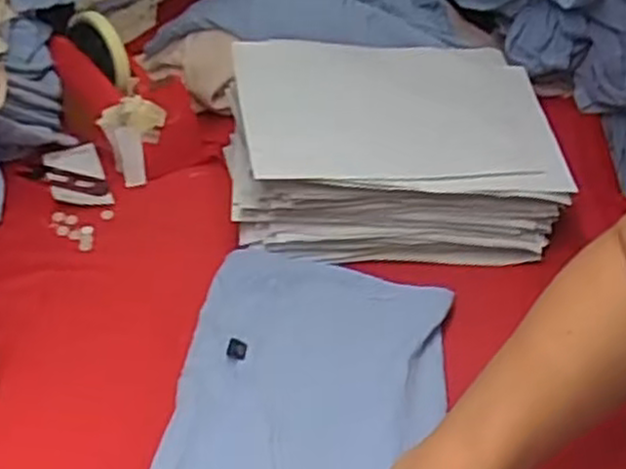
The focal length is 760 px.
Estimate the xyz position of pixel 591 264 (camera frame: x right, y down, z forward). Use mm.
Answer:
(155, 17, 417)

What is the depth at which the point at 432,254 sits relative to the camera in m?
0.66

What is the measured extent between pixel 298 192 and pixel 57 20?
36.7cm

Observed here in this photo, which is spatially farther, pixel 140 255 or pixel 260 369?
pixel 140 255

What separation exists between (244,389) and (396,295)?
0.14m

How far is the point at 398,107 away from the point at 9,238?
0.38 m

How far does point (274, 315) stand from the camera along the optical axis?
1.948 feet

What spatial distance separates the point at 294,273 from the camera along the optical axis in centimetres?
62.7

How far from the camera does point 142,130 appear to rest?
0.73 meters

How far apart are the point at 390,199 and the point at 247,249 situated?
126mm

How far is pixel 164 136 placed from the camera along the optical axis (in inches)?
29.34

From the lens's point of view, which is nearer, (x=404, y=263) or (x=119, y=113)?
(x=404, y=263)

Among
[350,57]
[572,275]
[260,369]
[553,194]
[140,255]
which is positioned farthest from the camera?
[350,57]

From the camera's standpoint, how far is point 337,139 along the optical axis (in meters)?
0.76

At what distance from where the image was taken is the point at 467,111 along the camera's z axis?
2.454 ft

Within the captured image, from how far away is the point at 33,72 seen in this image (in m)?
0.78

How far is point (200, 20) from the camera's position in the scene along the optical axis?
82.4 cm

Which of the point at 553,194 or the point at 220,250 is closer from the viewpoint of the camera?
the point at 553,194

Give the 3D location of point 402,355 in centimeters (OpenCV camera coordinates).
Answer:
(6.5, 8.8, 55.1)

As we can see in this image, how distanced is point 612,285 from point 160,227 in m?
0.44

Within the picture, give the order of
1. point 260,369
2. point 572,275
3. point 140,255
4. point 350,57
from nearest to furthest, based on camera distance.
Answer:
point 572,275
point 260,369
point 140,255
point 350,57

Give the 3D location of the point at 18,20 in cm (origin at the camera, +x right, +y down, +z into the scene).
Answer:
(-28.9, -21.0, 78.0)

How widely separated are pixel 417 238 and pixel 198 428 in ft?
0.82
